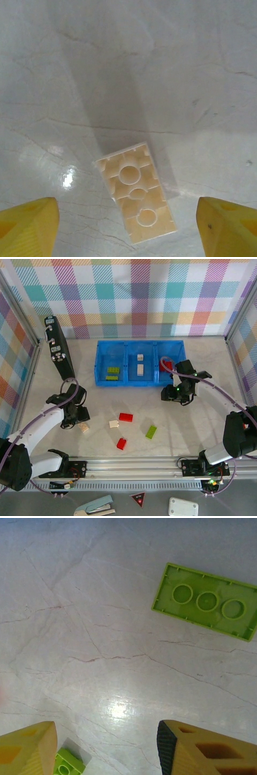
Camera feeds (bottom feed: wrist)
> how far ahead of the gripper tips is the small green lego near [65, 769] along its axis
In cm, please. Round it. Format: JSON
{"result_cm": 7}
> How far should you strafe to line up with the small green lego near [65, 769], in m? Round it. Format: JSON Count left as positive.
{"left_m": 0.04}
